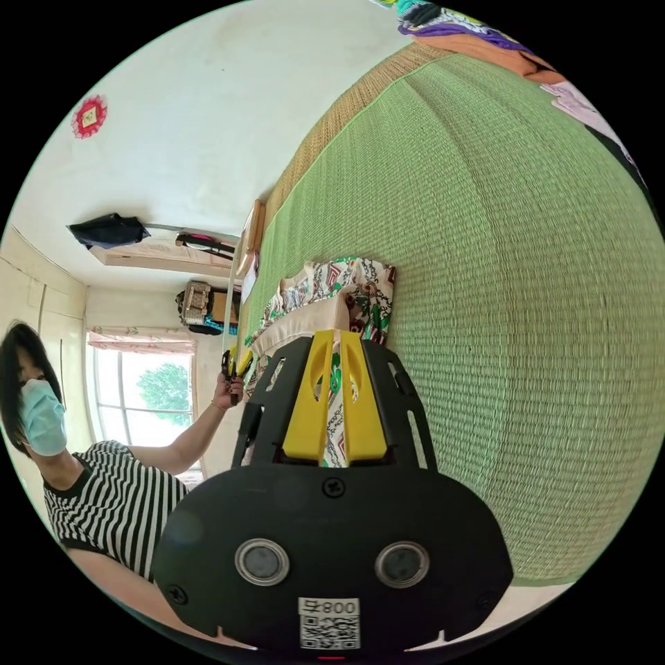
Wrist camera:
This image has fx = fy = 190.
Input: Tell me the distance between the camera and the surface at (211, 292). In inches, please. Return JSON.
Output: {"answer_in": 87.3}
Input: What depth would a depth sensor at the camera report for the surface at (441, 196) in inches? Return JSON.
Output: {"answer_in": 6.0}
Input: the depth at the surface at (176, 341) in inches? Return JSON.
Output: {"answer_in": 92.1}
Input: What depth would a depth sensor at the camera report for the surface at (202, 374) in inches? Return JSON.
Output: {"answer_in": 105.0}
Input: Please report the distance between the lens and the surface at (382, 281). In inches, please. Return JSON.
Output: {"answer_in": 8.3}
Input: Compare the depth of the surface at (436, 413) and the surface at (211, 243). Which is farther? Return JSON.
Output: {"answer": "surface at (211, 243)"}
Input: The surface at (176, 341) is how far from the surface at (436, 413) in inches? Return JSON.
Output: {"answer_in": 130.6}
